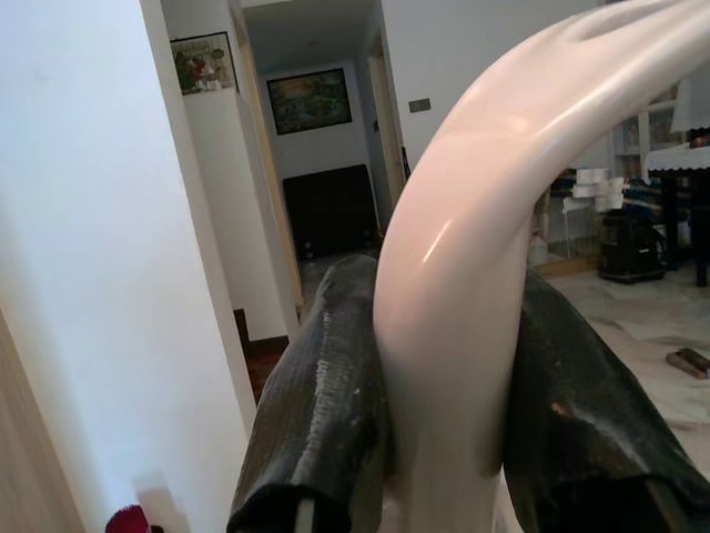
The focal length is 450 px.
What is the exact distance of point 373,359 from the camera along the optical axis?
0.200 ft

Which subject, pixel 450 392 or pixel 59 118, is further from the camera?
pixel 59 118

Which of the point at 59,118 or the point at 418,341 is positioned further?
the point at 59,118

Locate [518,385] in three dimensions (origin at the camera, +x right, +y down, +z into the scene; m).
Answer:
(0.022, 0.018, 0.063)

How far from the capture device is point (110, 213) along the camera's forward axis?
89.4 cm

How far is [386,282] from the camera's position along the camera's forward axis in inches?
2.42

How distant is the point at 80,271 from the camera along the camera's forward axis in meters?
0.908

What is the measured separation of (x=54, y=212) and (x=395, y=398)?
103.3 centimetres

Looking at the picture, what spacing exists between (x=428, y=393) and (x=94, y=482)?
1.243 m

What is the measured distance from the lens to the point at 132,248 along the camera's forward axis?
91.2cm

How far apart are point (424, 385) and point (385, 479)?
1.6 centimetres

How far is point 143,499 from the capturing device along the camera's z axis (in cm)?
102.8

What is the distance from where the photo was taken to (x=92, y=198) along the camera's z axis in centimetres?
88.5

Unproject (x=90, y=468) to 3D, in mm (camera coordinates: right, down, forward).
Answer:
(-620, 488, 1000)

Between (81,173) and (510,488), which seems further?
(81,173)

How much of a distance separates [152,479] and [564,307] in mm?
1197

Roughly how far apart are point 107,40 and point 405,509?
3.346 feet

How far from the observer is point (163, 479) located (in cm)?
102.0

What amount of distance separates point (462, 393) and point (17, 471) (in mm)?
1131

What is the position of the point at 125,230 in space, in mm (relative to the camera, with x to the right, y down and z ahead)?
(-482, -49, 903)

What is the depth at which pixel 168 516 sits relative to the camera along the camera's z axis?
1.044m
